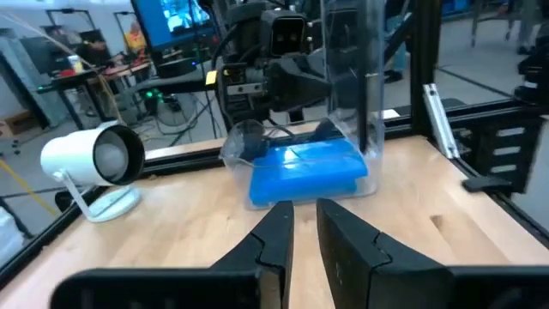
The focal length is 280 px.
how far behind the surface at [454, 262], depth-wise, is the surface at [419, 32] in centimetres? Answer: 20.9 cm
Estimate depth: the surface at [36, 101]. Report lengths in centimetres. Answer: 416.4 cm
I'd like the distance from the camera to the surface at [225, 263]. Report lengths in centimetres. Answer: 6.0 cm
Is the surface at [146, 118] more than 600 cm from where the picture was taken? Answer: no
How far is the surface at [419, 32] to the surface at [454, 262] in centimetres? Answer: 42.6 cm
